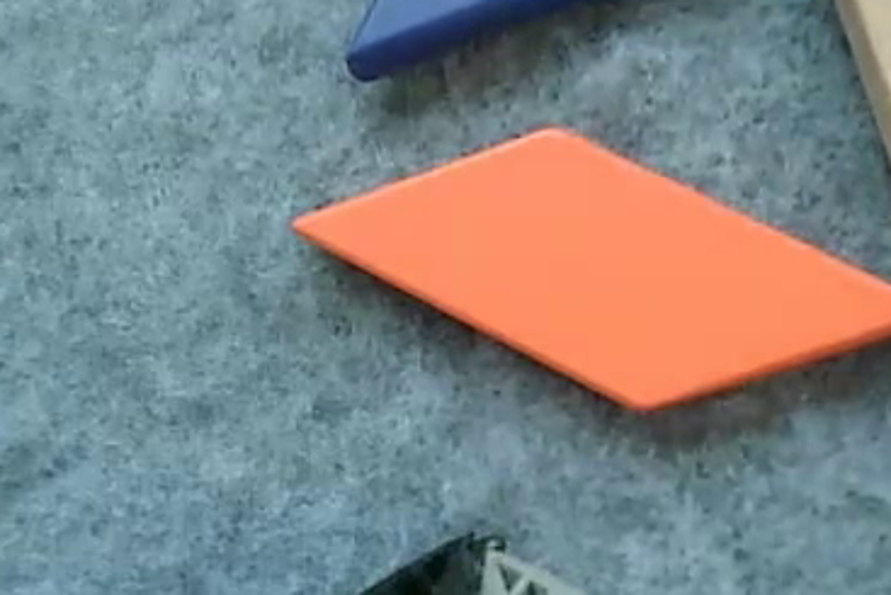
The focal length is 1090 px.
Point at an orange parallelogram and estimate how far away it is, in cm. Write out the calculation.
Position in the image: (583, 258)
Opposite edges: (566, 372), (660, 174)
Span in the image = √((660 − 566)² + (372 − 174)²) = 219 px
Actual span ≈ 2.4 cm
Distance = focal length × actual span / span in the image = 1090 × 2.4 / 219 = 11.9 cm
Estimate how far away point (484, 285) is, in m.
0.13
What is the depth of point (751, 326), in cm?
12.1
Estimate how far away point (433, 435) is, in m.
0.14
